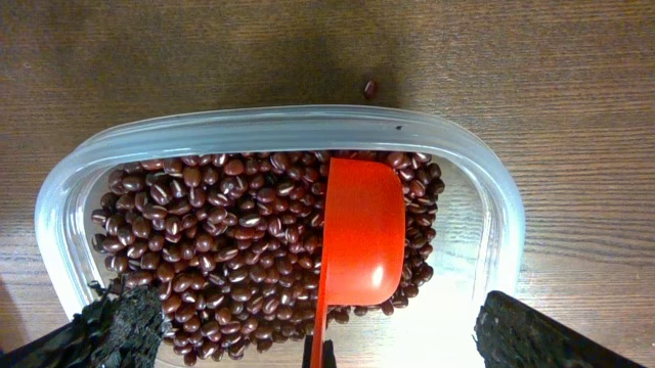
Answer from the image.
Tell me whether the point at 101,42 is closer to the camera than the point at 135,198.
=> no
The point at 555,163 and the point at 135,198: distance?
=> As the crow flies, the point at 555,163 to the point at 135,198 is 19.8 cm.
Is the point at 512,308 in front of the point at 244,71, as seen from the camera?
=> yes
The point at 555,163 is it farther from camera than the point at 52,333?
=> yes
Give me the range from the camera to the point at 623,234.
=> The point at 623,234 has a depth from the camera of 18.9 cm.
